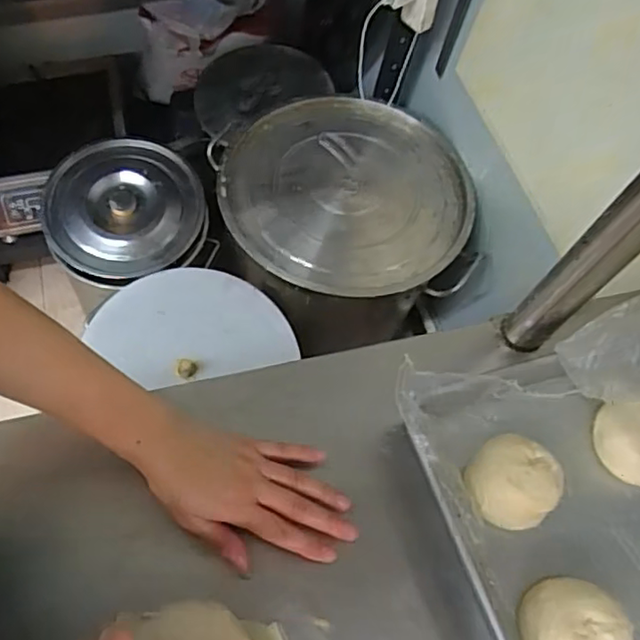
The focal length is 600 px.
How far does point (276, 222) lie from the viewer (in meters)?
1.143

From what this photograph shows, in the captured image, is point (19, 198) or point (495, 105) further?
point (19, 198)

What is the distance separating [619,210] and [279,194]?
78.7 cm

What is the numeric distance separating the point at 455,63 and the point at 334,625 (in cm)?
102.9

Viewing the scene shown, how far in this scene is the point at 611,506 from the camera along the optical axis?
1.796ft

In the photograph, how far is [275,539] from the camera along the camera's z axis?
0.454 meters

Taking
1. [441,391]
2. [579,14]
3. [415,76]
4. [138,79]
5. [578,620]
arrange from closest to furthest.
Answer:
[578,620] → [441,391] → [579,14] → [415,76] → [138,79]

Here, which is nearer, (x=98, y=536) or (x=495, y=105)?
(x=98, y=536)

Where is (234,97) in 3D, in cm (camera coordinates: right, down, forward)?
(-20.9, -52.3, 141.6)

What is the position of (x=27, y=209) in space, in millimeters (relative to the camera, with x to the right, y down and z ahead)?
(-701, -264, 1349)

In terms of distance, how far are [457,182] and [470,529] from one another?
856 millimetres

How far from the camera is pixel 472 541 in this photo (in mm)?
491

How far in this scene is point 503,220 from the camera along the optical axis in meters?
1.152

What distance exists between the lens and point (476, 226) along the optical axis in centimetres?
120.2

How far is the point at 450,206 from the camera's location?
1191mm

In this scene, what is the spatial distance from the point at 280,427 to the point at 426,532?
14.5 cm

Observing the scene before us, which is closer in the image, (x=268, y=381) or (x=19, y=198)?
(x=268, y=381)

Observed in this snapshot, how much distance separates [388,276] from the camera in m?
1.099

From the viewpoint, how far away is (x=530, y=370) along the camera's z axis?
54.0 centimetres

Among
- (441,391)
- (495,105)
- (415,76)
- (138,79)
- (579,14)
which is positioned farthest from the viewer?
(138,79)

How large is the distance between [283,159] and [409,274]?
0.331 m

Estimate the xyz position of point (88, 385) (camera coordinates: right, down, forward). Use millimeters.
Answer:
(-162, 46, 397)

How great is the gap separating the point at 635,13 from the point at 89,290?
928 mm
